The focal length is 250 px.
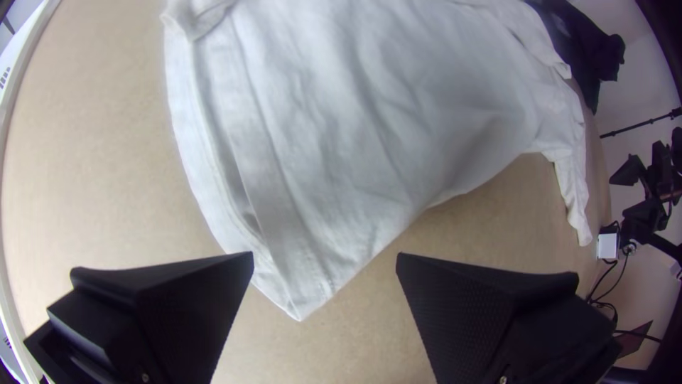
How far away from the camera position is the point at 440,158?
0.154 m

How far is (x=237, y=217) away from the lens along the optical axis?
127 mm

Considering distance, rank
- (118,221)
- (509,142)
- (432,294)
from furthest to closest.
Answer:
(509,142) > (118,221) > (432,294)

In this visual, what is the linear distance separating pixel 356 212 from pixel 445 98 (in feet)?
0.391

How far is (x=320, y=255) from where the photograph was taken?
0.437ft

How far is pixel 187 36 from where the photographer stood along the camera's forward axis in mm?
130

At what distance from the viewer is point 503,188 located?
17.6cm

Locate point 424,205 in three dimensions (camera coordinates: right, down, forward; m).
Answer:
(0.065, 0.006, 0.150)

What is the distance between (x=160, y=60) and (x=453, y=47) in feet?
0.844

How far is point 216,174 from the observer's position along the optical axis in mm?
127

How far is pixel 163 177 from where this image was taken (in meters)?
0.119

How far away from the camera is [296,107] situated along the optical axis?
14.2 cm

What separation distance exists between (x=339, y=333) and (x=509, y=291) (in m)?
0.113

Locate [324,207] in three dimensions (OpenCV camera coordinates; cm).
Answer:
(0.0, 0.6, 13.5)

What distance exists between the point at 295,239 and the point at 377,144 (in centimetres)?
7.5

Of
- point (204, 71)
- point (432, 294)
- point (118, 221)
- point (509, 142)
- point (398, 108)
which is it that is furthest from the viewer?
point (509, 142)

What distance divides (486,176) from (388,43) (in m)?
0.136

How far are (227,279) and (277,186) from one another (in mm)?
63

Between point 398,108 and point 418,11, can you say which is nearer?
point 398,108

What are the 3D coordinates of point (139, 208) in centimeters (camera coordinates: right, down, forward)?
(-10.8, 0.7, 11.4)

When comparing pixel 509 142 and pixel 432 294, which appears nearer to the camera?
pixel 432 294

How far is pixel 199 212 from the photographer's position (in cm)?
12.2

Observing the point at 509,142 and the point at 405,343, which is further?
the point at 509,142
